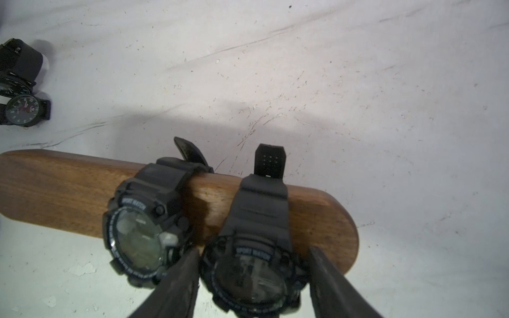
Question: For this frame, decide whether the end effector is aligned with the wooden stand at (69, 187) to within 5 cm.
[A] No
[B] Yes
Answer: [A] No

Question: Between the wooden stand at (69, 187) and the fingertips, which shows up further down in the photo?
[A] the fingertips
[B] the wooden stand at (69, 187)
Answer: [A] the fingertips

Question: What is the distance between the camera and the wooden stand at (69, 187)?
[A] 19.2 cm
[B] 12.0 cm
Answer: [B] 12.0 cm

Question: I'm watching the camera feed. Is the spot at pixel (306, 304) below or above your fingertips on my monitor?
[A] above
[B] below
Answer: [B] below

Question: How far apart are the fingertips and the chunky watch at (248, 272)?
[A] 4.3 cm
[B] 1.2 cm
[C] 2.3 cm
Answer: [B] 1.2 cm

